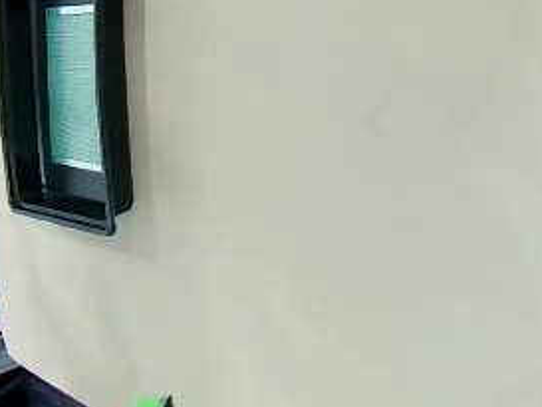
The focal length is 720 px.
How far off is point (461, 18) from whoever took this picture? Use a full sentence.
In camera coordinates, point (461, 18) has a depth of 310 mm.

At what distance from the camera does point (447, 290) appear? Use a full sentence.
The range from the camera to point (447, 290) is 343 mm.

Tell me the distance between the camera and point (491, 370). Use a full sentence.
The distance between the camera and point (491, 370) comes out to 335 mm.

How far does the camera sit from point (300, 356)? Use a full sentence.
From where the picture was taken, point (300, 356) is about 417 mm away.

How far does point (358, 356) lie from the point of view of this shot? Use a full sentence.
The distance between the lens and point (358, 356) is 388 mm.

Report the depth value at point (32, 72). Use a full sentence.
Measured from the camera, point (32, 72) is 533 mm away.

